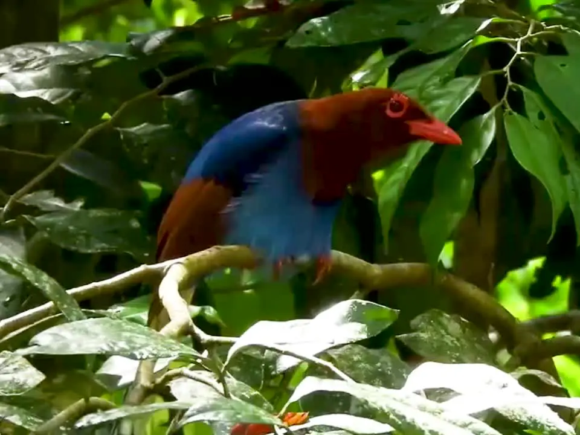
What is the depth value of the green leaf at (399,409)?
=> ~903 millimeters.
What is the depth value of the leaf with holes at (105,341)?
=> ~907 millimeters.
